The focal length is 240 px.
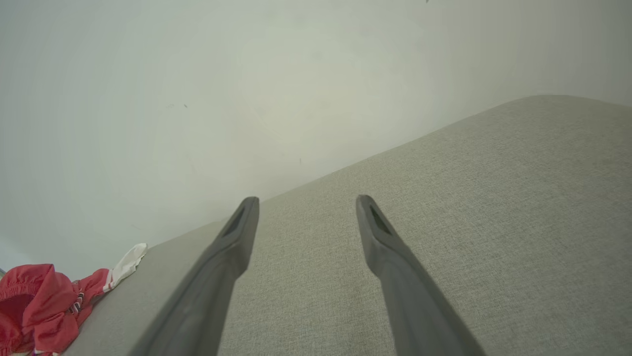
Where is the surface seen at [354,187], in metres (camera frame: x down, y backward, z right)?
(0.017, -0.377, 0.061)

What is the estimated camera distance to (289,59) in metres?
0.528

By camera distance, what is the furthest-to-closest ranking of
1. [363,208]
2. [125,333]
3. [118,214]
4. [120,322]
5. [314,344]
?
[118,214], [120,322], [125,333], [314,344], [363,208]

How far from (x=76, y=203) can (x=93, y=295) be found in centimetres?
45.6

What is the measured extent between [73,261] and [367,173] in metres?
1.090

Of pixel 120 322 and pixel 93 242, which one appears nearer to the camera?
pixel 120 322

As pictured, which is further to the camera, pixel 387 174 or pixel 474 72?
pixel 474 72

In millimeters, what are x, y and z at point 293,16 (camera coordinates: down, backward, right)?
(-329, -494, -46)

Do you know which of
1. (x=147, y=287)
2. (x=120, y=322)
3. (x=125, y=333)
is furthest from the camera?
(x=147, y=287)

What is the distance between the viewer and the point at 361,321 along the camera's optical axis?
20.1 cm

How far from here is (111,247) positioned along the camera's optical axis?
79.1cm

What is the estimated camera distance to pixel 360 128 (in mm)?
586

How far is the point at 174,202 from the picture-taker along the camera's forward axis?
699 mm

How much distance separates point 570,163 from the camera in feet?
0.785

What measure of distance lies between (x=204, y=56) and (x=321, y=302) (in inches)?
21.67

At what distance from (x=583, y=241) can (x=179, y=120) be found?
0.710 m

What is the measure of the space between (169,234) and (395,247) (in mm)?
840

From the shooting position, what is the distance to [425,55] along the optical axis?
51.4cm

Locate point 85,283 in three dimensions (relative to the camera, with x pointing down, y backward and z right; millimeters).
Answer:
(210, -452, -449)

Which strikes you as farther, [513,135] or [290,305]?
[513,135]

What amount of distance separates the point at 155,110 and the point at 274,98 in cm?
29.8

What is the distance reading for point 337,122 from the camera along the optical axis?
583mm

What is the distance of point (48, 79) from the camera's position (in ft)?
1.856
